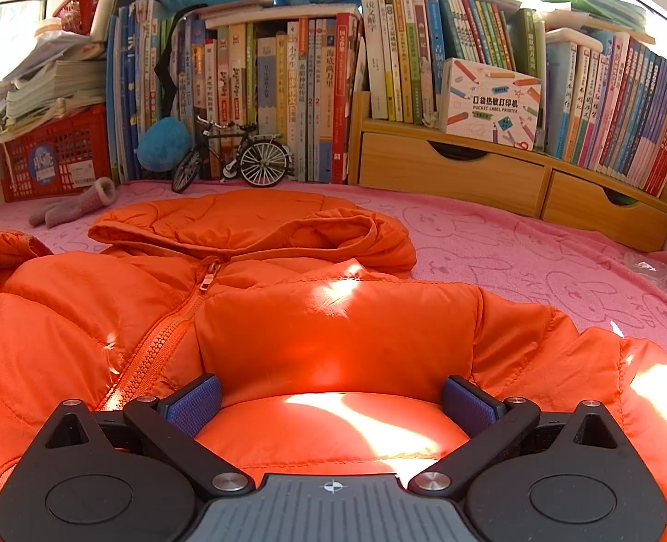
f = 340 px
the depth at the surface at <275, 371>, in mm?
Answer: 140 millimeters
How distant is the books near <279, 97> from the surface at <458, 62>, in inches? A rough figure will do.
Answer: 9 inches
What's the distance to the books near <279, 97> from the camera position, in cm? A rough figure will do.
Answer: 43 centimeters
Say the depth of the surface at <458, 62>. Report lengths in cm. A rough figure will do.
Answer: 32 centimeters
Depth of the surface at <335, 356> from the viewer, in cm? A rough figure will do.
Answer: 14 centimeters
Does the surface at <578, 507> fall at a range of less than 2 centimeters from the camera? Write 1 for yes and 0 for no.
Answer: 0
